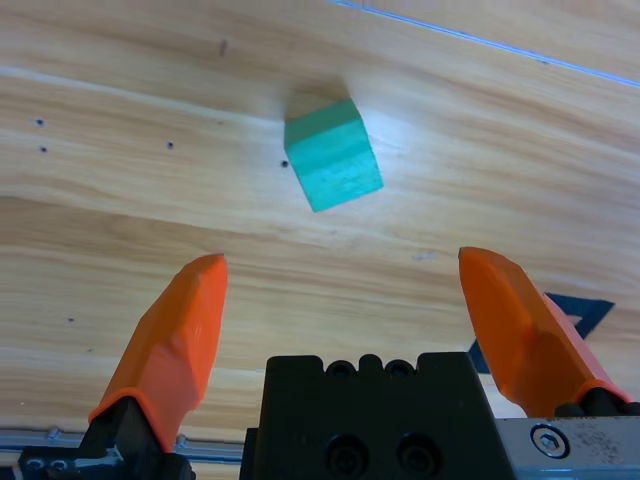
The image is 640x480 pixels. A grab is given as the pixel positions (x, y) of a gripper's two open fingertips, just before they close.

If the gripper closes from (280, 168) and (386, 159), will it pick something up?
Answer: Yes

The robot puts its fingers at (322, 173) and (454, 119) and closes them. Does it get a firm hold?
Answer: No

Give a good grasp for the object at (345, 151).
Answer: [[279, 167], [383, 127]]

